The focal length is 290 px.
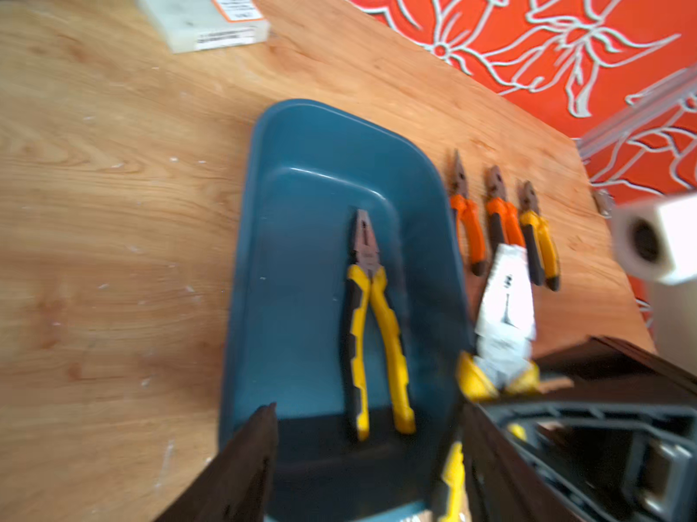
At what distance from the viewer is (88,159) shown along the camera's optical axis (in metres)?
0.198

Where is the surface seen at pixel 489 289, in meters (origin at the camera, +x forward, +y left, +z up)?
(0.146, -0.073, -0.013)

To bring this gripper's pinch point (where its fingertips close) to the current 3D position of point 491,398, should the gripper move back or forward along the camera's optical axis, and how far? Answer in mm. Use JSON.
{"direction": "forward", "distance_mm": 35}

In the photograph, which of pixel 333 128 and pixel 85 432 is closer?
pixel 85 432

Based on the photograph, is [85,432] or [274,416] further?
[85,432]

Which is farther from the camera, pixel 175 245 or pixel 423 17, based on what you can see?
pixel 423 17

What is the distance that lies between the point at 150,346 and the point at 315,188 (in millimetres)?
163

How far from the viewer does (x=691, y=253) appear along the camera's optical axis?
0.359 feet

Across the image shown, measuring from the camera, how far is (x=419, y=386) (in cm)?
23.8

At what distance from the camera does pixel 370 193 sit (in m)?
0.292

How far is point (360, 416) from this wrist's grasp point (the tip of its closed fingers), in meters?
0.119

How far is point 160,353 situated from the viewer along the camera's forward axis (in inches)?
7.17

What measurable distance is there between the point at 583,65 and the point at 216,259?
2.308 ft

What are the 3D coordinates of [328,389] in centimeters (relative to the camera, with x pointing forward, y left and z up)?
(21.5, 1.4, -8.7)

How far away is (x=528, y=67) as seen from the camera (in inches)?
20.33

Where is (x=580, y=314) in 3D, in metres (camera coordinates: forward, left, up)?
(0.411, -0.341, -0.073)

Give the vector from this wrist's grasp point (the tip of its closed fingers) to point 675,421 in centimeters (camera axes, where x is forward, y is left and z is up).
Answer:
(0.9, -11.8, -0.9)

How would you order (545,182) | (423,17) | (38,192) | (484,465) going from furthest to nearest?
(545,182) → (423,17) → (38,192) → (484,465)

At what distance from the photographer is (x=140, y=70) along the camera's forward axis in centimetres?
23.4

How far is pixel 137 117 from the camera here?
221mm

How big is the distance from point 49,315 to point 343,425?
0.597ft

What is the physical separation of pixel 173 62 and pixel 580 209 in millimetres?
664

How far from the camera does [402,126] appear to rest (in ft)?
1.200

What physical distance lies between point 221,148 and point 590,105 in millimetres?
751

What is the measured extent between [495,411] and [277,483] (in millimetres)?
132

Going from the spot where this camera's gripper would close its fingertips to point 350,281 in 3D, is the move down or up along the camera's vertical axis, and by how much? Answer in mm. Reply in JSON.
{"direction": "up", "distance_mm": 33}

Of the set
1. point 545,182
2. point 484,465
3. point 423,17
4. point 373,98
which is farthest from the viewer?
point 545,182
